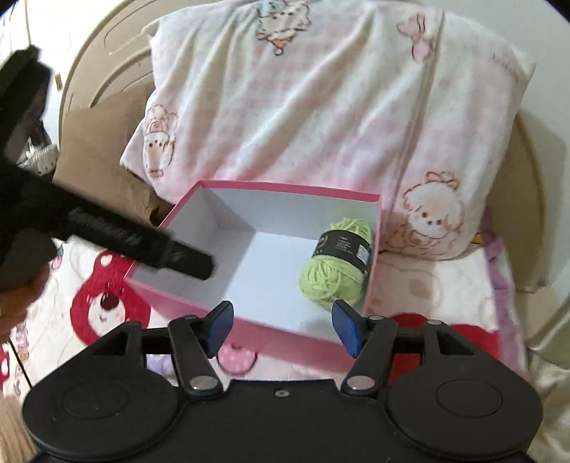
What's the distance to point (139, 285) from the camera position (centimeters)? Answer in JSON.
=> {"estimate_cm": 28.8}
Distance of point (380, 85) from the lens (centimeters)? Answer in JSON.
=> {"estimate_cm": 28.7}
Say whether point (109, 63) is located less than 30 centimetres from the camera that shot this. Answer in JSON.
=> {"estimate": false}
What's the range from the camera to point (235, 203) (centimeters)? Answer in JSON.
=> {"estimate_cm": 43.4}
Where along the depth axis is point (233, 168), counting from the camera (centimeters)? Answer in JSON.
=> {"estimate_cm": 42.4}
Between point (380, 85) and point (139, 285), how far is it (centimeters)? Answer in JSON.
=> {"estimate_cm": 40.0}
